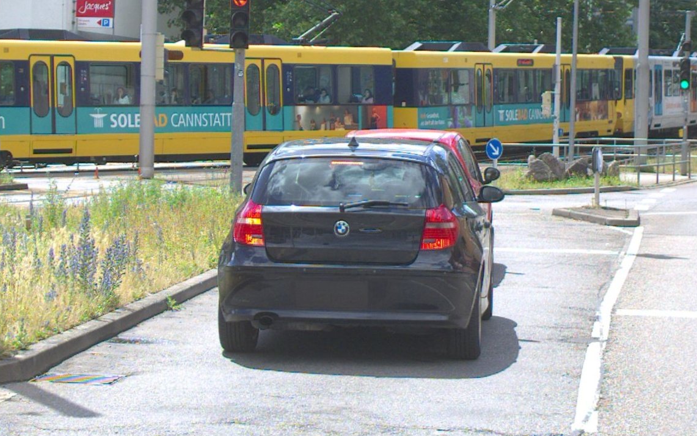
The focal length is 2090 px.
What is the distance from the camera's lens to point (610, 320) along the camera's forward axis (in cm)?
1699

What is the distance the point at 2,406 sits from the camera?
36.6 feet

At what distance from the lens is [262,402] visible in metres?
11.6

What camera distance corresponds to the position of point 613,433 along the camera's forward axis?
10737 millimetres

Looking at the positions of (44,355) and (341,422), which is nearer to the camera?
(341,422)

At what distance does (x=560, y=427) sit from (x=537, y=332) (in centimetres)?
501

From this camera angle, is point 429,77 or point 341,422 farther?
point 429,77

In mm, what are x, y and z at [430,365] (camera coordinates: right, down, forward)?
(531, 950, 13599)

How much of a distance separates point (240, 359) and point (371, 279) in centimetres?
123

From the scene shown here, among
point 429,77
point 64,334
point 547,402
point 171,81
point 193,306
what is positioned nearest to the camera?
point 547,402

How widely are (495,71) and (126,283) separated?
53.0 metres

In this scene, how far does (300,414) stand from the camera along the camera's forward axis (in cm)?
1115

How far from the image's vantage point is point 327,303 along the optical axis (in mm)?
13075

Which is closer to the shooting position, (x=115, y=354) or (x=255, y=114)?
(x=115, y=354)

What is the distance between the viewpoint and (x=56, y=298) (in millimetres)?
14836

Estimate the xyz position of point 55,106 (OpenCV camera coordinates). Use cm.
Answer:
(-754, -284, 5355)

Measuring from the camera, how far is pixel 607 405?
11750 millimetres

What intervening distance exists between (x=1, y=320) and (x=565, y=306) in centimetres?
687

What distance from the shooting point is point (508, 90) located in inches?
2697

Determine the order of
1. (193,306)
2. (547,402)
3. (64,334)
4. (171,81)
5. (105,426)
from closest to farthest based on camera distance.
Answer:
(105,426), (547,402), (64,334), (193,306), (171,81)

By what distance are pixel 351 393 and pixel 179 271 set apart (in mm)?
6123

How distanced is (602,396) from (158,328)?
4.33 meters

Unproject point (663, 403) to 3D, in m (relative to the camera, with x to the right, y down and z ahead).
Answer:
(1.76, 1.03, 11.80)
